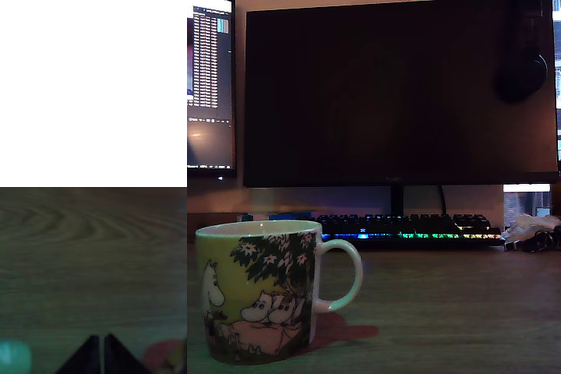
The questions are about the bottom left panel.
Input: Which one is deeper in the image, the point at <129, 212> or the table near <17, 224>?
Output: The point at <129, 212>
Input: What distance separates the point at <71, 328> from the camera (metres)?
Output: 0.306 m
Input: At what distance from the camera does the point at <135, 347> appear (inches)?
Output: 12.5 in
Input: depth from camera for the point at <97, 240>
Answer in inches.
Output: 14.5 in
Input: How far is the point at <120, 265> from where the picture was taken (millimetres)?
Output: 361 mm
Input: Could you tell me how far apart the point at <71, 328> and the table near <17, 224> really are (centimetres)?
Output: 10.2 cm
